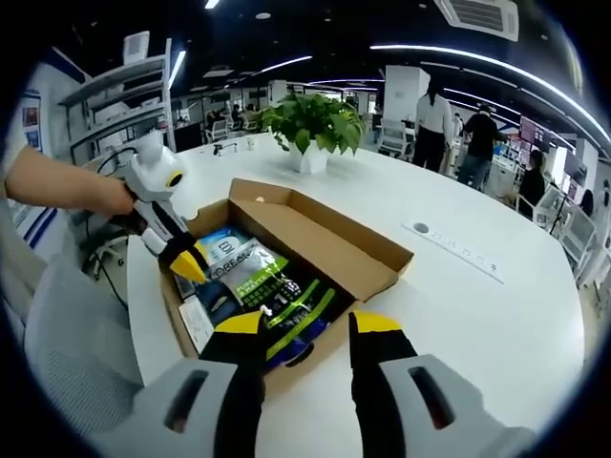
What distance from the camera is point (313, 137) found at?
598mm

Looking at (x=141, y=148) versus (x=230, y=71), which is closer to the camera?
(x=141, y=148)

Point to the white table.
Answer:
[477, 296]

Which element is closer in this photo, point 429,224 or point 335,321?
point 335,321

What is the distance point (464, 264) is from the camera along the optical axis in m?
0.31

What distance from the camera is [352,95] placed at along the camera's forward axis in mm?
5189

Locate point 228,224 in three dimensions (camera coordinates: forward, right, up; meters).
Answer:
(0.364, -0.147, 0.002)

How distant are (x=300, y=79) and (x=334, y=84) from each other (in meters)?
1.14

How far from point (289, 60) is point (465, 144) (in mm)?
4999

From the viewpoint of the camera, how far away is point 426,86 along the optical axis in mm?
3745

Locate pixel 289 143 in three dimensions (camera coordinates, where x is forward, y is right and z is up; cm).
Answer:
(69.0, -6.0, 30.0)

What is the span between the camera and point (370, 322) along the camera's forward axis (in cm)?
8.6

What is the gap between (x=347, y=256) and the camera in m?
0.29

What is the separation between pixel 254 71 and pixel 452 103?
242.06 inches

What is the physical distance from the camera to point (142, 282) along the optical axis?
0.28m

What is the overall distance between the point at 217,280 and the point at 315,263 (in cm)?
12.9

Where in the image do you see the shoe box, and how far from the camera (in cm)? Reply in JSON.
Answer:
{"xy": [286, 249], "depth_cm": 24.3}

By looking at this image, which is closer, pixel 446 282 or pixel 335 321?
pixel 335 321

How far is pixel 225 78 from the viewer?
479.3 centimetres
